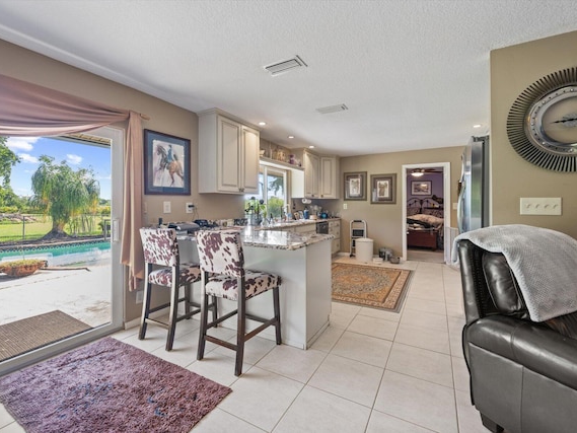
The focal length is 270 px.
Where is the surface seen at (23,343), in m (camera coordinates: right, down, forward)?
(-2.08, 1.00, 2.11)

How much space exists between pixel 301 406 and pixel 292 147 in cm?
461

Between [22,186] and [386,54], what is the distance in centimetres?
297

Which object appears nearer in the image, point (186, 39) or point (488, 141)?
point (186, 39)

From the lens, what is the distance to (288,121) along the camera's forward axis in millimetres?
3742

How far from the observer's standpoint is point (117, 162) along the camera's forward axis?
259 centimetres

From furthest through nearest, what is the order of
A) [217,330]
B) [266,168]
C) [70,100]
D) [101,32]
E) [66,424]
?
[266,168], [217,330], [70,100], [101,32], [66,424]

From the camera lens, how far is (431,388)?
5.81 feet

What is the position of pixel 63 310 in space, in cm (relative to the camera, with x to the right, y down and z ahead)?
(-205, 86, 244)

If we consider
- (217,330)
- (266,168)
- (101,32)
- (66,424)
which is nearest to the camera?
(66,424)

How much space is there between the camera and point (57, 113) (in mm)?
2048

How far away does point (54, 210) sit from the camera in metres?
2.22

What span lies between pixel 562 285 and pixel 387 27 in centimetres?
178

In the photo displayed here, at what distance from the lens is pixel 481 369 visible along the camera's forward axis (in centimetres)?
135

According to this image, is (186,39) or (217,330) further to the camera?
(217,330)

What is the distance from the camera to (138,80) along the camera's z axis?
2515mm

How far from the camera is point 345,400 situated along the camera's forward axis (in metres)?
1.68

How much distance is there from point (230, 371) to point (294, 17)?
242 cm

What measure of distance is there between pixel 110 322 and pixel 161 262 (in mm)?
931

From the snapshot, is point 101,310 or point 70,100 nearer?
point 70,100

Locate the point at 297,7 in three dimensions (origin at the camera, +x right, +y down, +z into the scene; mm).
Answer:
(54, -1232, 1588)

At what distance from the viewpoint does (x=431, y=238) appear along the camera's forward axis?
685 cm

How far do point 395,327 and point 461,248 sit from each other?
1494mm
